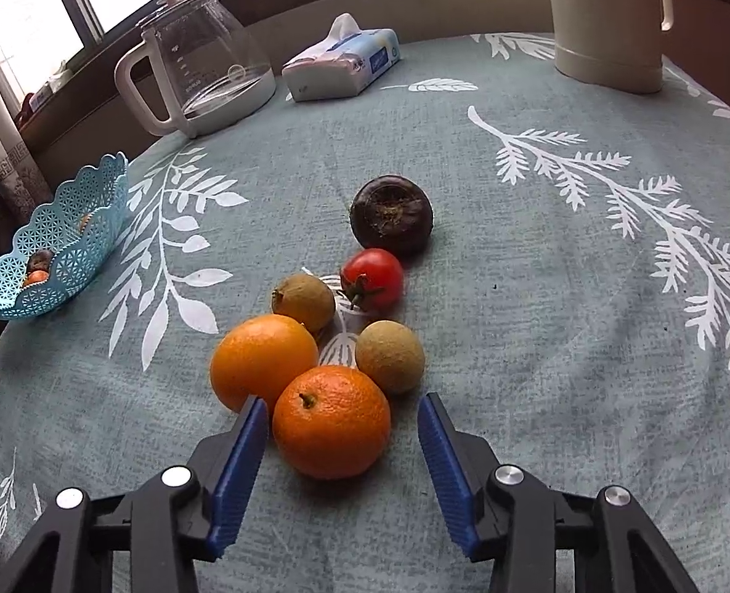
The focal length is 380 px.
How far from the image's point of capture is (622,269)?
0.475 ft

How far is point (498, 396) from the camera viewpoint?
0.13m

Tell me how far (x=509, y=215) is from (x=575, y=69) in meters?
0.25

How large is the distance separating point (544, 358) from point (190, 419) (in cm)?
15.5

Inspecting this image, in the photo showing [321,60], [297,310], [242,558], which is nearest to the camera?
[242,558]

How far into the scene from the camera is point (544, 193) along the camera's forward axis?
0.620 feet

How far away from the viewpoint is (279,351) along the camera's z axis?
13.6cm

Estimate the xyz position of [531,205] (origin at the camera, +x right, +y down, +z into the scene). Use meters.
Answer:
(0.090, -0.049, 0.186)

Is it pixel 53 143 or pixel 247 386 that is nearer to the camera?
pixel 247 386

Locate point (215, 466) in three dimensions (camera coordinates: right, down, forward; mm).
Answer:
(-35, 40, 79)

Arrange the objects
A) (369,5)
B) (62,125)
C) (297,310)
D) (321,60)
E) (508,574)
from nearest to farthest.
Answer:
(508,574)
(297,310)
(321,60)
(369,5)
(62,125)

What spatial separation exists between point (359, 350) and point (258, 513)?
0.07 m

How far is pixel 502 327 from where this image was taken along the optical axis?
0.15m

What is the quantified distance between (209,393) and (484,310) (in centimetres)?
13.2

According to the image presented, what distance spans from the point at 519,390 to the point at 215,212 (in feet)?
0.81

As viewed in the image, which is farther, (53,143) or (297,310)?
(53,143)

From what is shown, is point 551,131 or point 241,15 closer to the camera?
point 551,131

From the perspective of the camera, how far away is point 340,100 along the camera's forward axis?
0.36 metres

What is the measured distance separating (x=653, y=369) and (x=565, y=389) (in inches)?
1.60

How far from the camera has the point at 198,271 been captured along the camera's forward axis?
23.2 cm

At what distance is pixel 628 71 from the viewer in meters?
0.24

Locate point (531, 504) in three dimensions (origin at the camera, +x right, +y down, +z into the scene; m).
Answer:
(0.035, 0.043, 0.065)

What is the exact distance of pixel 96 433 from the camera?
16.0 centimetres
